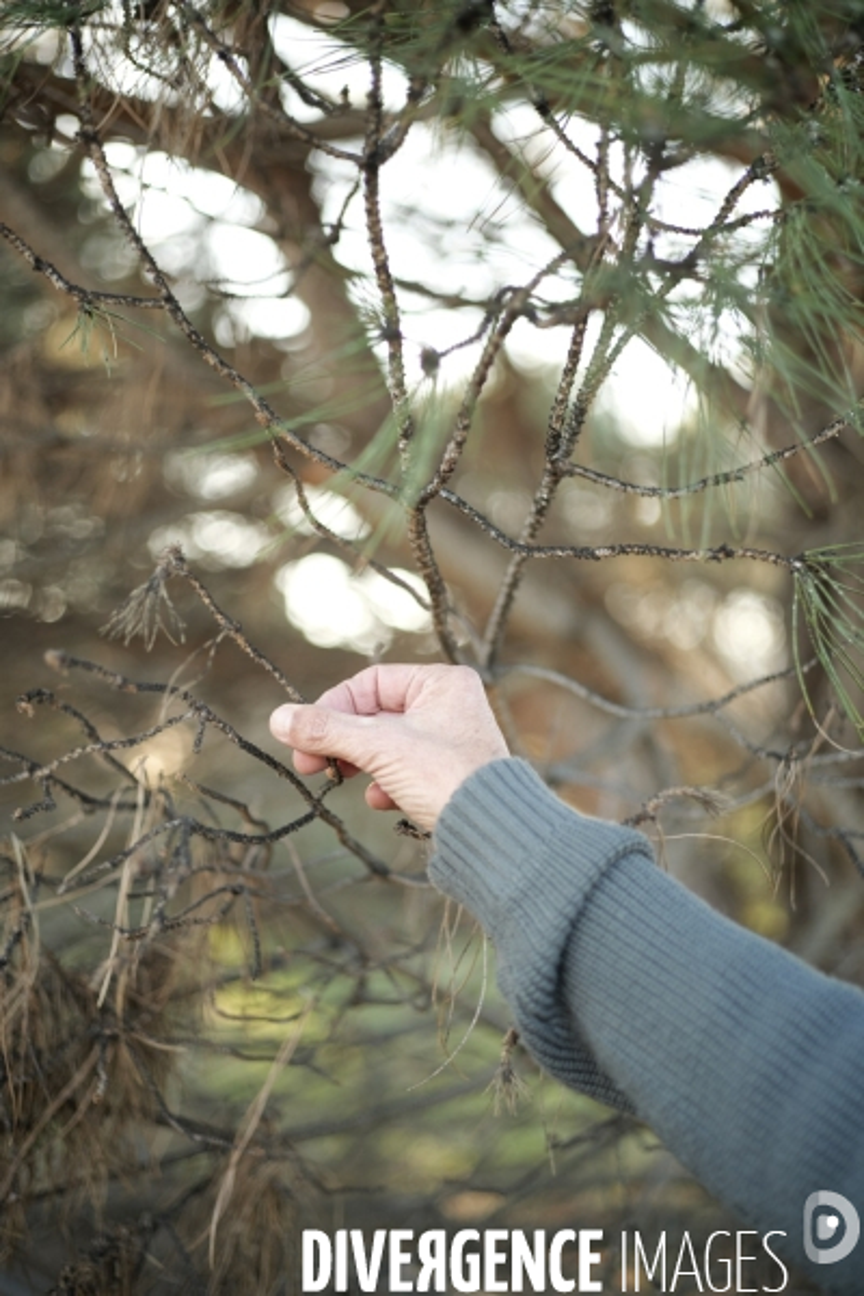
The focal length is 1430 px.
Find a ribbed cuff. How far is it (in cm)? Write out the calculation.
Position in the image: (530, 899)
Endpoints: (495, 761), (582, 1089)
Apparent size = sqrt((582 - 495)**2 + (1089 - 761)**2) = 339 px
Actual size ~ 16.0 cm
Depth = focal length * actual size / apparent size = 1430 * 16.0 / 339 = 67.5 cm
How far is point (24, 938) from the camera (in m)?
0.747
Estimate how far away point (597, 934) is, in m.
0.659
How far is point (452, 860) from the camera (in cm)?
69.3
